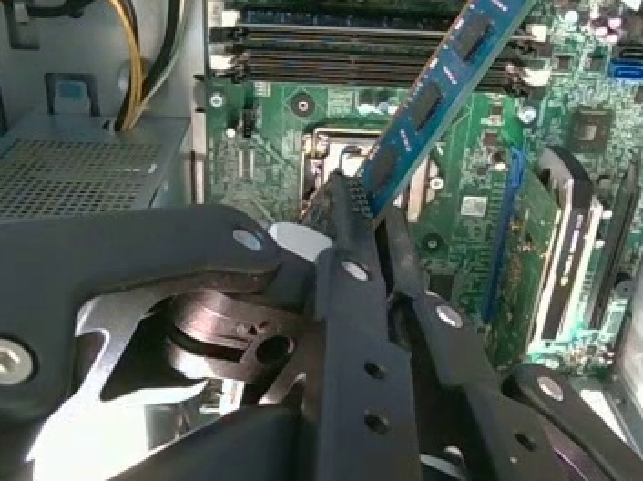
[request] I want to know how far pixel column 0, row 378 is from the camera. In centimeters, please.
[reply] 7.2
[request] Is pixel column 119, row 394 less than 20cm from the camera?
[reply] Yes.
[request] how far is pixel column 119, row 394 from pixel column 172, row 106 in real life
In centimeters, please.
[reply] 28.4
